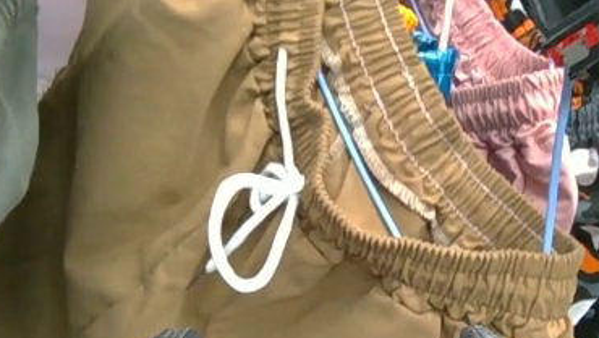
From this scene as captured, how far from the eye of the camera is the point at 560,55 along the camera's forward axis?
24.3 centimetres

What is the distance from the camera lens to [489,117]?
44.2 centimetres

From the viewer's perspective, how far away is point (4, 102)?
243 millimetres

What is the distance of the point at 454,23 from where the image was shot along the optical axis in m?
0.53

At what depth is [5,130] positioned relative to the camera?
237mm

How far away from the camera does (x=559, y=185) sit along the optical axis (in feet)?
1.33
